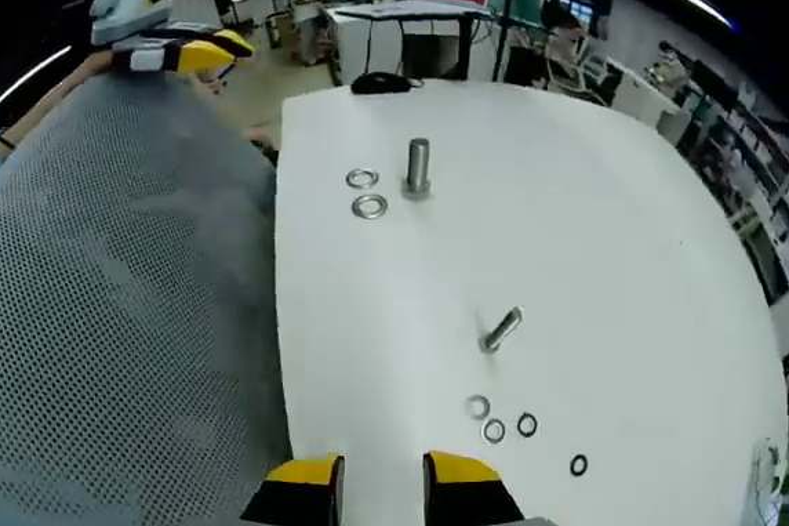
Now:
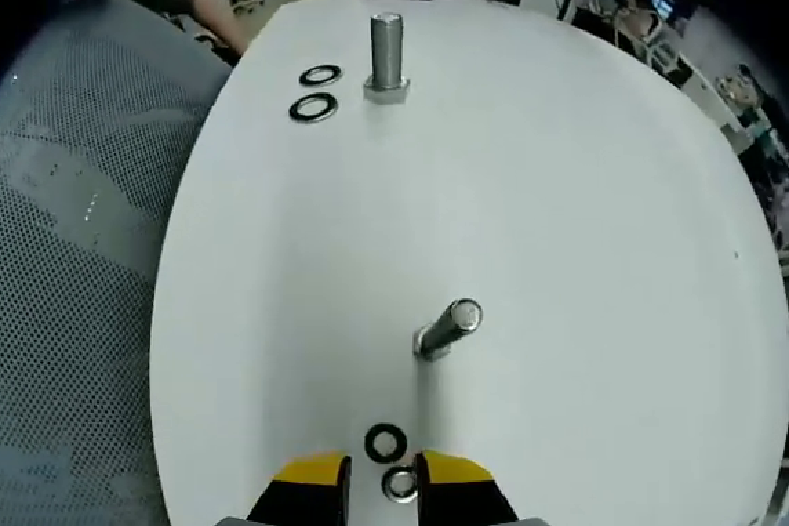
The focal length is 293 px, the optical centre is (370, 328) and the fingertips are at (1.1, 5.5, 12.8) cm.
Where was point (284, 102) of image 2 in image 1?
[344, 202]
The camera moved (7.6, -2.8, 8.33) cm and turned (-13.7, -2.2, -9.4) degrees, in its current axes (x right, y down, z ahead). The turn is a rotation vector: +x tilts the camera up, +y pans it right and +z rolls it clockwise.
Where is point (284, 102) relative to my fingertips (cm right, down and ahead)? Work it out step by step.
Match in image 1: (344, 202)
Lens distortion: too large to triangulate
Estimated depth ≈ 17.0 cm
Right of the camera ≈ -6.7 cm
Down from the camera ≈ -17.5 cm
Offset = (right, down, depth) − fingertips = (-6.7, -17.5, 17.0) − (1.1, 5.5, 12.8) = (-7.8, -23.0, 4.2) cm
Would the fingertips close on that exact spot? no
